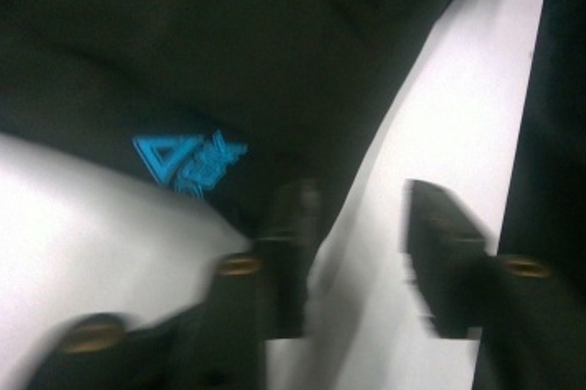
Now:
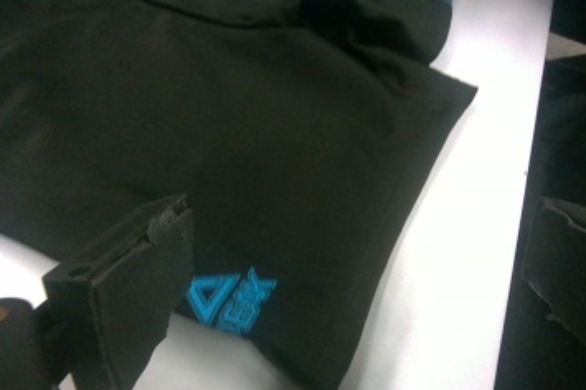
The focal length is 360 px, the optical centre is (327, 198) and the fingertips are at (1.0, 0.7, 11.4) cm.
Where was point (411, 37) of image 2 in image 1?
out of view
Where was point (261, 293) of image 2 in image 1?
[228, 155]
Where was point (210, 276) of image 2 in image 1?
[167, 136]
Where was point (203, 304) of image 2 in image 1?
[159, 163]
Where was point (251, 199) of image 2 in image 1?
[218, 64]
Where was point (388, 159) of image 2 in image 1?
[376, 31]
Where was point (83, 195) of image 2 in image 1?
[13, 53]
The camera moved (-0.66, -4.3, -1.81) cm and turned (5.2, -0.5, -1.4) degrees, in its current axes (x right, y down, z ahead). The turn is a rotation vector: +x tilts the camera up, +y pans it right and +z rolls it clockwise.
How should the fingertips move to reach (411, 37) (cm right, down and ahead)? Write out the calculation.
In image 1: out of view, so can't triangulate
Depth: about 22.8 cm
Right of the camera = (x - centre x) * depth / focal length = (411 - 327) * 22.8 / 360 = 5.3 cm
Down from the camera = (y - centre y) * depth / focal length = (37 - 198) * 22.8 / 360 = -10.2 cm
Offset = (right, down, depth) - fingertips = (5.3, -10.2, 22.8) - (1.0, 0.7, 11.4) = (4.3, -10.9, 11.4) cm
Between the fingers? no
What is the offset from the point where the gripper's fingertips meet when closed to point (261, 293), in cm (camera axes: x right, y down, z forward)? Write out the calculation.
In image 1: (228, 155)
Lens distortion: small
With the camera's turn undone = (228, 155) rotated by (-5.2, 0.5, 1.4) degrees = (233, 186)
Parallax in y = 186 - 293 = -107 px
Pixels from centre = 186 - 198 = -12 px
Depth = (focal length * move down - pixels from centre * move ahead) / parallax = (360 * (-4.3) - (-12) * (-1.81)) / (-107) = (-1548 - 21.72) / (-107) = -1569.72 / (-107) = 14.7 cm
Right of the camera = (x - centre x) * depth / focal length = (261 - 327) * 14.7 / 360 = -2.7 cm
Down from the camera = (y - centre y) * depth / focal length = (293 - 198) * 14.7 / 360 = 3.9 cm
Offset = (right, down, depth) - fingertips = (-2.7, 3.9, 14.7) - (1.0, 0.7, 11.4) = (-3.7, 3.2, 3.3) cm
Between the fingers? no
